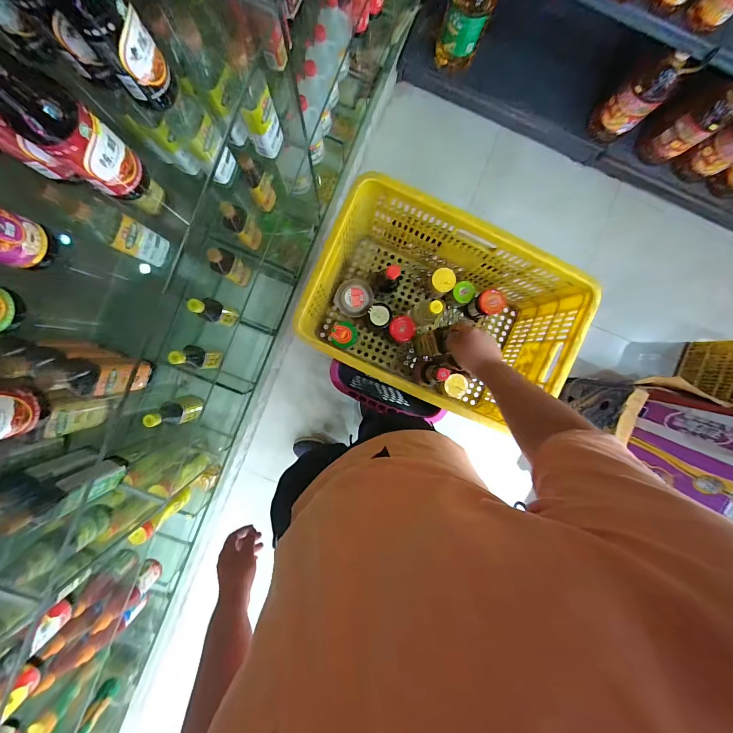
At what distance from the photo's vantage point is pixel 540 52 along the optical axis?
4.277 ft

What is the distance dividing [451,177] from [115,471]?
1.938m

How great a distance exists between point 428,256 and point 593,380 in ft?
3.105

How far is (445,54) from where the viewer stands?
1.313 meters

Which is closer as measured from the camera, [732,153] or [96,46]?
[96,46]

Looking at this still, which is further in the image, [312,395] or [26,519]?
[312,395]

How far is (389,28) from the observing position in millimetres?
1128

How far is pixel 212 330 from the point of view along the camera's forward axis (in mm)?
1231

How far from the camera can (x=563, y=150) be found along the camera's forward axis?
1.528m

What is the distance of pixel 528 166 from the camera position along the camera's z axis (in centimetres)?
169.8

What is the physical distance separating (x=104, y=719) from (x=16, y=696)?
1.998 feet

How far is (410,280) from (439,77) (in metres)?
1.108

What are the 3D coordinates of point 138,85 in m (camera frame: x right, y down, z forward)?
(-0.272, -0.335, 0.400)

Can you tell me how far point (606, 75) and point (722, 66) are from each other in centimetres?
33.3

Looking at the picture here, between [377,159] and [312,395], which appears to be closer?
[312,395]

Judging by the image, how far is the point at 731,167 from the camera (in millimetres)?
1314

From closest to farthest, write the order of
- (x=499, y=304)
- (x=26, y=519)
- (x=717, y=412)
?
(x=26, y=519)
(x=499, y=304)
(x=717, y=412)

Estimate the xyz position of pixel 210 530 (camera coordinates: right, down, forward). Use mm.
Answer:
(-626, 660, 1350)

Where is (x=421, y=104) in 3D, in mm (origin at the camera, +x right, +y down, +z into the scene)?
(253, -1205, 1544)

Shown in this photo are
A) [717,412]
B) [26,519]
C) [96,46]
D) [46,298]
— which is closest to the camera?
[96,46]

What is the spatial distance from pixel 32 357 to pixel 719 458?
1.703 metres

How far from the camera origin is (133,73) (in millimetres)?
383

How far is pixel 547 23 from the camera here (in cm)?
122.6
